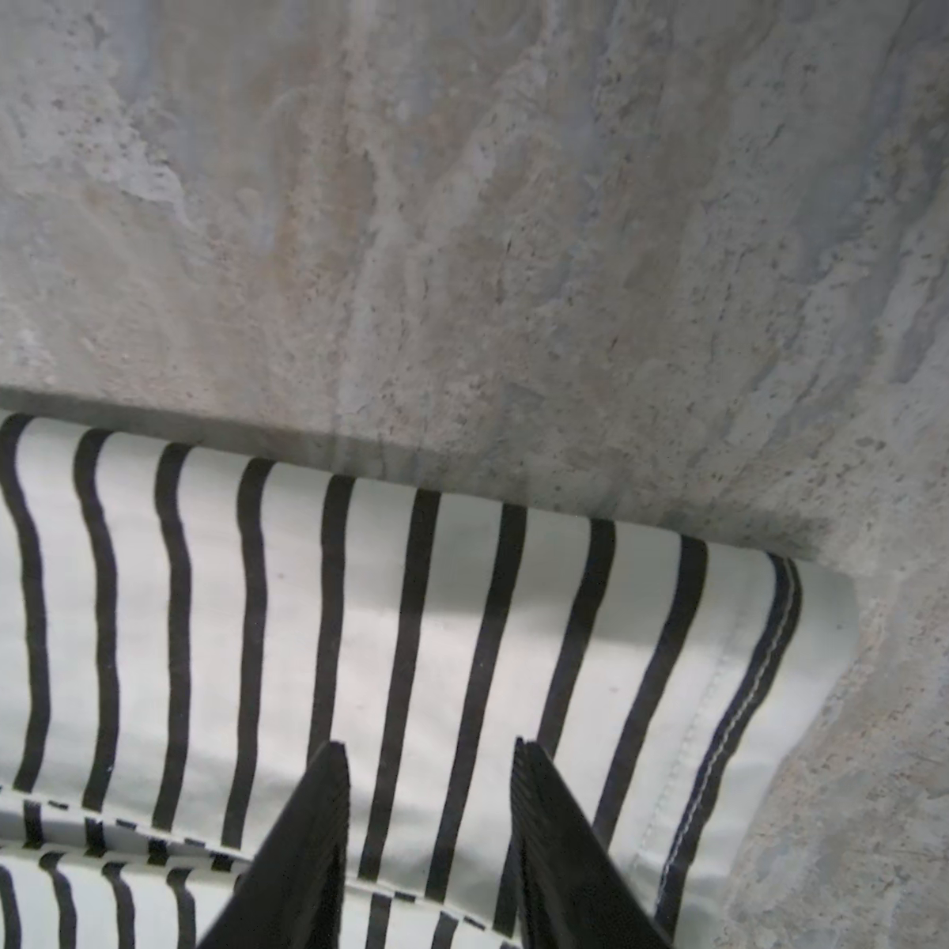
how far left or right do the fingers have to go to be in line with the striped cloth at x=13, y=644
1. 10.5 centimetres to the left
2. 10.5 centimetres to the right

1

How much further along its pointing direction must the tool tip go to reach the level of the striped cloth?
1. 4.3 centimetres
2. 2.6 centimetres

1

